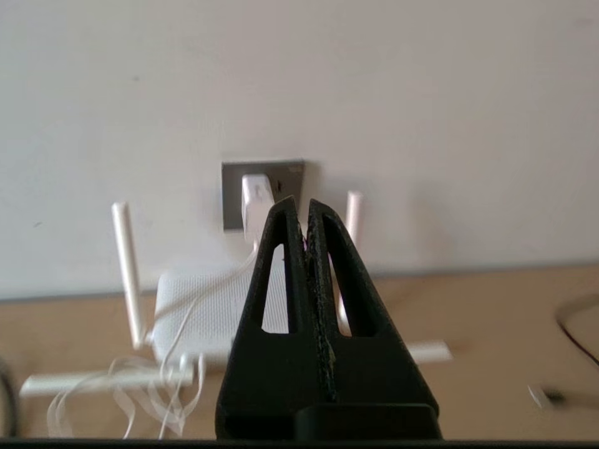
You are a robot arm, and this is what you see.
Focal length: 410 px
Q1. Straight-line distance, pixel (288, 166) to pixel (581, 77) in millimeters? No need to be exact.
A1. 332 mm.

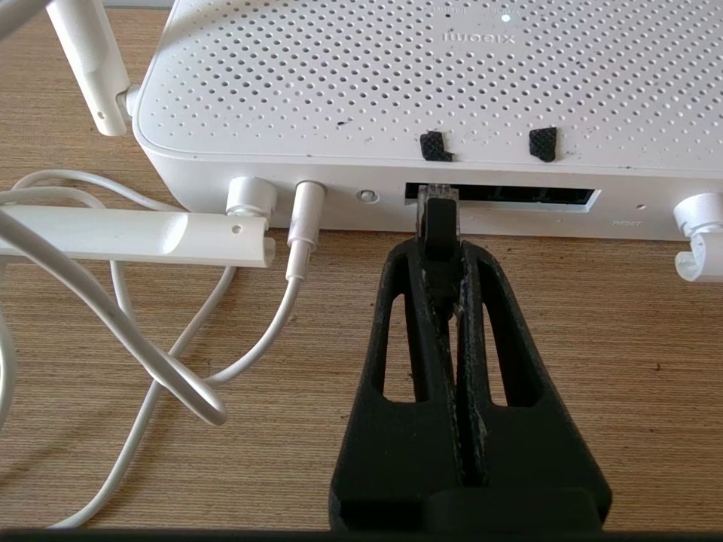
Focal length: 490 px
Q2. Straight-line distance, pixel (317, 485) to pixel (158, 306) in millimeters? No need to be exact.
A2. 82 mm.

